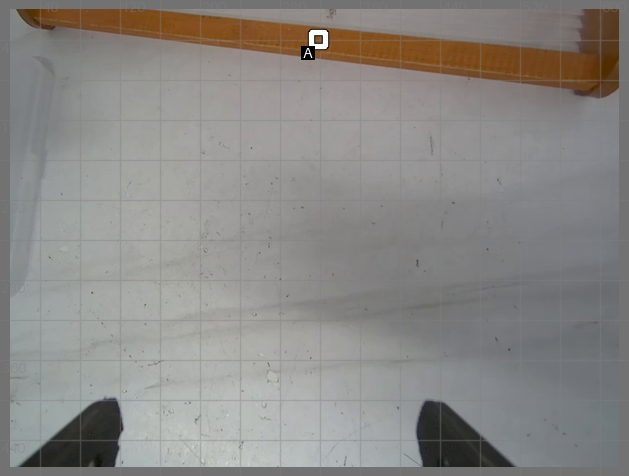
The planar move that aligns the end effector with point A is 0.036 m to the right and 0.102 m up.
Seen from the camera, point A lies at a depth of 0.261 m.
